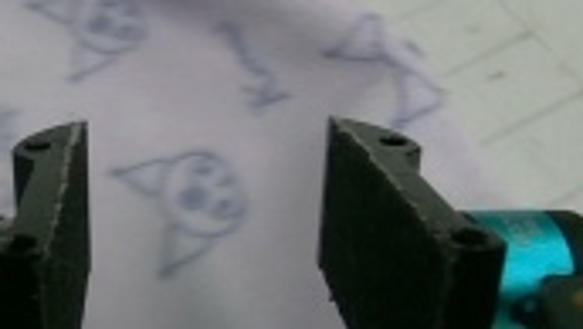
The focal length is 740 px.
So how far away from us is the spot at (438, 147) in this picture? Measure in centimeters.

17 cm.

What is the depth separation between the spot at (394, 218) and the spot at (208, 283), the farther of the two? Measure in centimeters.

7 cm.

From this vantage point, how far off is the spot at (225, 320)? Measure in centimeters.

15 cm.

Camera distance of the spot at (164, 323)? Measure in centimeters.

15 cm.

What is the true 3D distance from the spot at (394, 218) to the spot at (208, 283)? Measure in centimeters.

8 cm.

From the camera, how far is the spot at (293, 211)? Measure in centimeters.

16 cm.

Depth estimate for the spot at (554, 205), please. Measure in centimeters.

18 cm.

